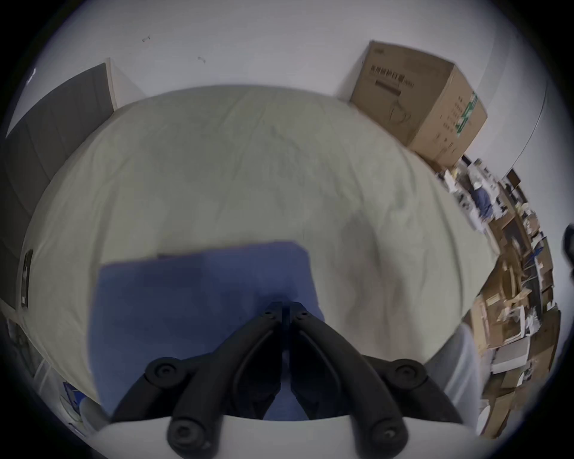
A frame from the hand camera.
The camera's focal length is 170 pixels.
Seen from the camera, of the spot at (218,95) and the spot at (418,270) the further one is the spot at (218,95).
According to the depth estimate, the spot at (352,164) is 340 millimetres from the camera.
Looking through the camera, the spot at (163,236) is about 175 millimetres away.
